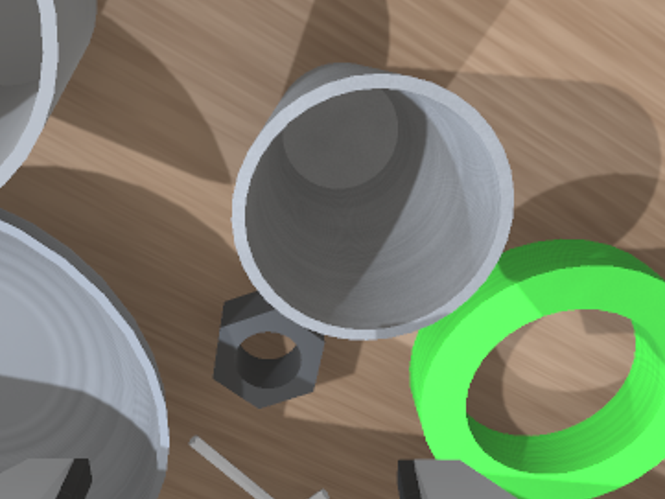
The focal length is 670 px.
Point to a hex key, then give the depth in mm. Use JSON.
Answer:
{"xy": [255, 488], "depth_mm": 290}

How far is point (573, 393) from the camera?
0.29m

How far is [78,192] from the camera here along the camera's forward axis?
0.771 feet

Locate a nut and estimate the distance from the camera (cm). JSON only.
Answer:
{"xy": [256, 371], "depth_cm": 25.9}

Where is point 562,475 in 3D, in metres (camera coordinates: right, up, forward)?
(0.093, -0.092, 0.274)

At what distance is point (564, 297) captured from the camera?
24.0cm

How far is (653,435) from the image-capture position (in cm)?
26.9

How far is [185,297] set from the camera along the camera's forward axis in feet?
0.84

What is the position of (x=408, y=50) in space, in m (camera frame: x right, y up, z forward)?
(0.025, 0.065, 0.226)

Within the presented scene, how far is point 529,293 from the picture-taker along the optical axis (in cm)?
23.9

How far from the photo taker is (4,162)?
0.14 m

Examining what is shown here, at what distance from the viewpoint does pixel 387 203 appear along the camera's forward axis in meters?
0.22
